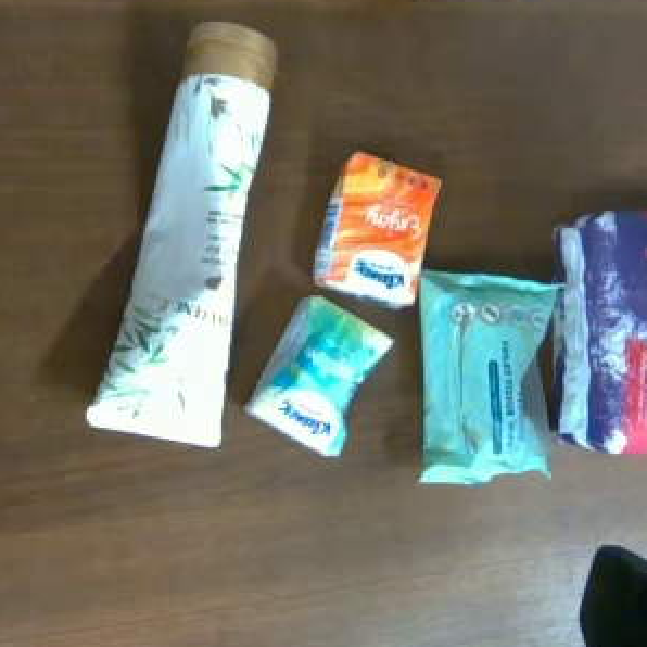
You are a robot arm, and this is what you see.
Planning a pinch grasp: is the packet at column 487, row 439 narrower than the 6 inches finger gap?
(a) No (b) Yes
b

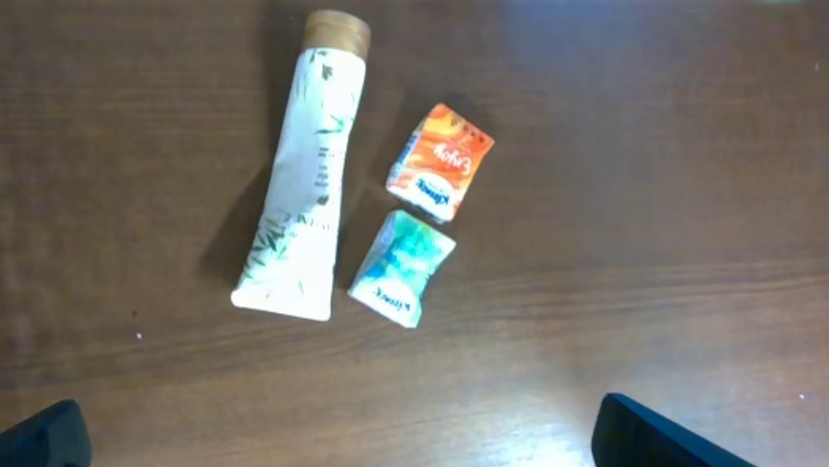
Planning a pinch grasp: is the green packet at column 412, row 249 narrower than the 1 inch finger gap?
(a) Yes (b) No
b

